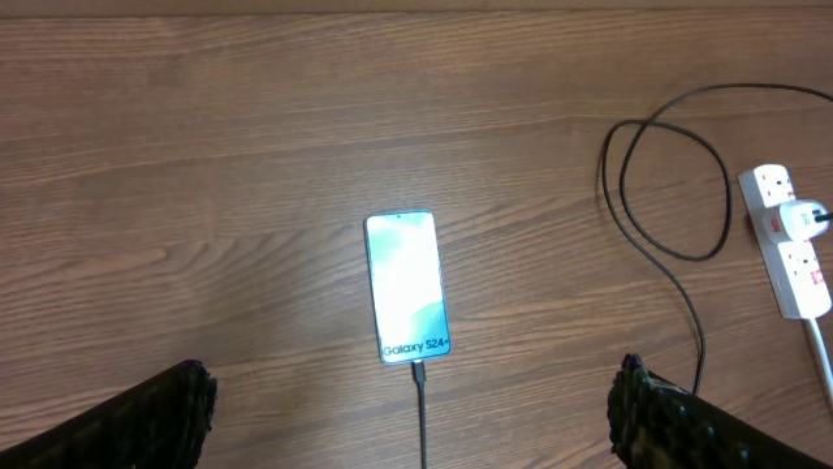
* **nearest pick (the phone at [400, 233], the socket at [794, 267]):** phone
